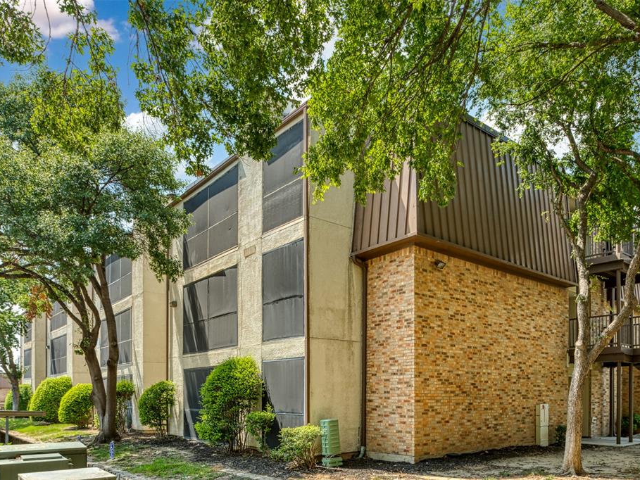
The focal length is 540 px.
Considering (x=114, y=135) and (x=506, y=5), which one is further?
(x=114, y=135)

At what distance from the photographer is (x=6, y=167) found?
13.8 meters

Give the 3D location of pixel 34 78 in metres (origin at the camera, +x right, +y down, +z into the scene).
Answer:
(-7.31, -4.13, 13.74)

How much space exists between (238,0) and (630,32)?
19.3 feet

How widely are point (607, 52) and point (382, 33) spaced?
3628mm

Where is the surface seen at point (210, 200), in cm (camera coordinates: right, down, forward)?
(-352, -125, 1724)

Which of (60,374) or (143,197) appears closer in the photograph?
(143,197)

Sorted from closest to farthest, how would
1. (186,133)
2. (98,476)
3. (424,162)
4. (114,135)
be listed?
(98,476)
(186,133)
(424,162)
(114,135)

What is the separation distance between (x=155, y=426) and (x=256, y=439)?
5.89m

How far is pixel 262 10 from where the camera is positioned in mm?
7053

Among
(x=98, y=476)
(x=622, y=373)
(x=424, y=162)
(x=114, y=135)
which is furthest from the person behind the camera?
(x=622, y=373)

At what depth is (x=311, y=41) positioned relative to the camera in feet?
24.6

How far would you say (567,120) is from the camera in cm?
1092

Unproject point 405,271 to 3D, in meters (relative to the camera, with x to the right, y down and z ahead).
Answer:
(1.94, 0.71, 12.28)

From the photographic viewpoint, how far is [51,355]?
32812mm

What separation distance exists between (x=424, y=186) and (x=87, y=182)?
9.86 meters

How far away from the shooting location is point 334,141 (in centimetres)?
883

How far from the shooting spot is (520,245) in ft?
48.6

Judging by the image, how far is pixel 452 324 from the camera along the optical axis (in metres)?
12.9

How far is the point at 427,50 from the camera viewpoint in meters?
8.10

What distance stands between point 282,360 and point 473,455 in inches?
197

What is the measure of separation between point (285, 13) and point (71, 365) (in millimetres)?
25912

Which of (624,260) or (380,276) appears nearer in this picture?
(380,276)
